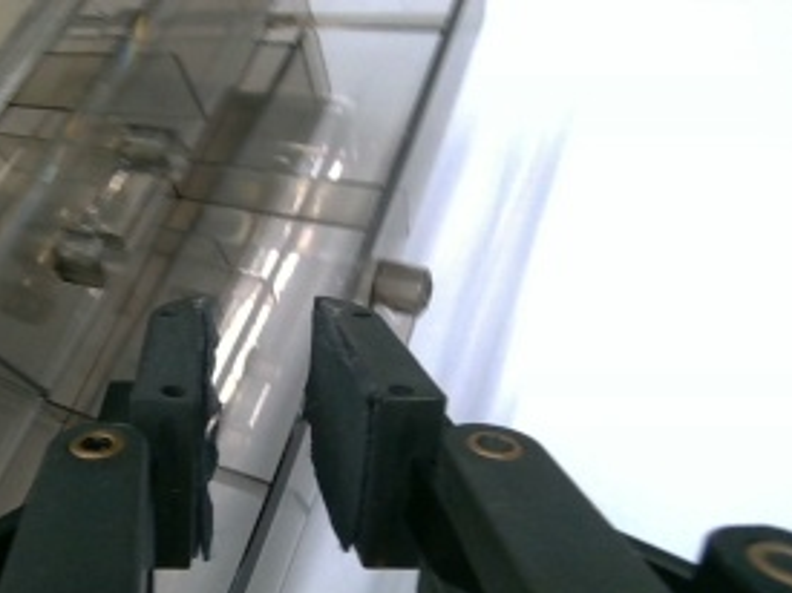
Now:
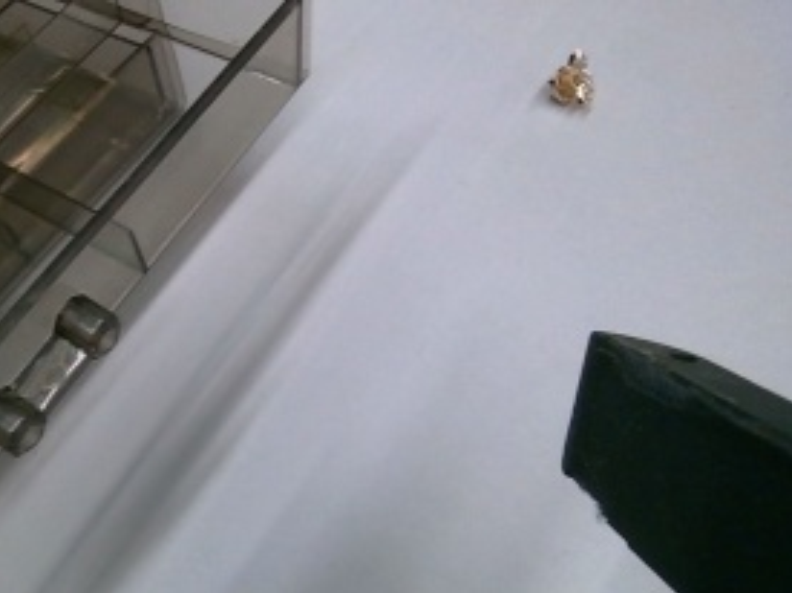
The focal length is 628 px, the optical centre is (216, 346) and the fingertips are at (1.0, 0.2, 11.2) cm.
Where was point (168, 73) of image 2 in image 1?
[317, 69]
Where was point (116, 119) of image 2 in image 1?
[283, 134]
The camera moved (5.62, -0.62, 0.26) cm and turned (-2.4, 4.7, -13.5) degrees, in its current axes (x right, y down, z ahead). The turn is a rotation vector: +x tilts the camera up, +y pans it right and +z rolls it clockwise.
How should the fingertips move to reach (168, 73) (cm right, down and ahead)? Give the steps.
Match in image 1: (317, 69)
Lens distortion: small
With the camera's turn undone = (317, 69) rotated by (2.4, -4.7, 13.5) degrees = (332, 67)
Shift in x = 332 - 168 = 164 px
Pixels from centre = 332 - 216 = 116 px
Depth = (focal length * move right - pixels from centre * move ahead) / shift = (628 * 5.62 - 116 * 0.26) / 164 = (3529.36 - 30.16) / 164 = 3499.2 / 164 = 21.3 cm
Right of the camera = (x - centre x) * depth / focal length = (168 - 216) * 21.3 / 628 = -1.6 cm
Down from the camera = (y - centre y) * depth / focal length = (73 - 346) * 21.3 / 628 = -9.3 cm
From the fingertips = (right, down, depth) - fingertips = (-1.6, -9.3, 21.3) - (1.0, 0.2, 11.2) = (-2.6, -9.5, 10.1) cm
Between the fingers? no
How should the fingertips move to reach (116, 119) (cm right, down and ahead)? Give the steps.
Match in image 1: (283, 134)
Lens distortion: small
With the camera's turn undone = (283, 134) rotated by (2.4, -4.7, 13.5) degrees = (283, 122)
Shift in x = 283 - 116 = 167 px
Pixels from centre = 283 - 216 = 67 px
Depth = (focal length * move right - pixels from centre * move ahead) / shift = (628 * 5.62 - 67 * 0.26) / 167 = (3529.36 - 17.42) / 167 = 3511.94 / 167 = 21.0 cm
Right of the camera = (x - centre x) * depth / focal length = (116 - 216) * 21.0 / 628 = -3.3 cm
Down from the camera = (y - centre y) * depth / focal length = (119 - 346) * 21.0 / 628 = -7.6 cm
From the fingertips = (right, down, depth) - fingertips = (-3.3, -7.6, 21.0) - (1.0, 0.2, 11.2) = (-4.3, -7.8, 9.8) cm
Between the fingers? no
